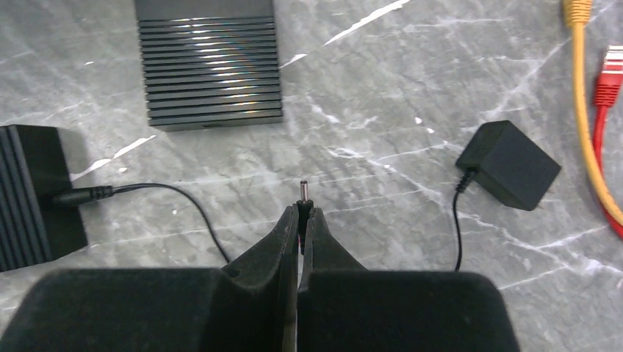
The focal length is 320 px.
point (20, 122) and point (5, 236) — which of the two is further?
point (20, 122)

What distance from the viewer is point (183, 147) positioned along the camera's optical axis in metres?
0.18

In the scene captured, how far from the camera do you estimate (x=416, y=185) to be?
0.21m

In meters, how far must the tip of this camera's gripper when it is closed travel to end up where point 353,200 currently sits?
0.06

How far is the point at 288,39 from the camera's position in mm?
186

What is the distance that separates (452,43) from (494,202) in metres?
0.11

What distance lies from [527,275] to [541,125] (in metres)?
0.11

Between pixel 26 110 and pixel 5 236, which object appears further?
pixel 26 110

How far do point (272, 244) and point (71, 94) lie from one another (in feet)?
0.50

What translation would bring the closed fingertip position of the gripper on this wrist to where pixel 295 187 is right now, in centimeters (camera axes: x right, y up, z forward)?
(-0.7, 1.1, 4.4)

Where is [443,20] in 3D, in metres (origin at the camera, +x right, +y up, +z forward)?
(0.080, 0.098, 0.202)

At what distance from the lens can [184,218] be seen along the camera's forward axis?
184 millimetres

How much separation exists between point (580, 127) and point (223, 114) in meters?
0.22

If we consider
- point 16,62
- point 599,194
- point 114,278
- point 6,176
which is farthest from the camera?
point 599,194

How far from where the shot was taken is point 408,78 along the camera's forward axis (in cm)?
20.0

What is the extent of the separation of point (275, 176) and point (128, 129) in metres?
0.09

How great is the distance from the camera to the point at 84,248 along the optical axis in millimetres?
176

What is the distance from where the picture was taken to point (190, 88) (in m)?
0.15

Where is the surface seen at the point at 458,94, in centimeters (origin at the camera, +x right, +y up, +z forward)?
(9.2, 5.2, 20.7)

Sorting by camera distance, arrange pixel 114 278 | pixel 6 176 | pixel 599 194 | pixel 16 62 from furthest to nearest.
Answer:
pixel 599 194 → pixel 16 62 → pixel 6 176 → pixel 114 278

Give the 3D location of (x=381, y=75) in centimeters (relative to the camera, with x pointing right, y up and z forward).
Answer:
(4.0, 6.2, 19.7)

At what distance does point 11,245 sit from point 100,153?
5.7 centimetres

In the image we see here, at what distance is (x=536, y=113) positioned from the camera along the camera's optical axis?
0.22 meters

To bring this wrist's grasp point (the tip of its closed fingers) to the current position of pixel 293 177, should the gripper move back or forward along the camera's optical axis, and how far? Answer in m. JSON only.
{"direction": "forward", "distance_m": 0.044}

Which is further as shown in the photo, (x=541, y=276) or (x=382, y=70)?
(x=541, y=276)

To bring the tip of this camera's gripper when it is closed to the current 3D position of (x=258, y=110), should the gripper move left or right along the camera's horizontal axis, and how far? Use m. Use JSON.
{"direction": "left", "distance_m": 0.024}

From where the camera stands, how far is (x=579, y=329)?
238mm
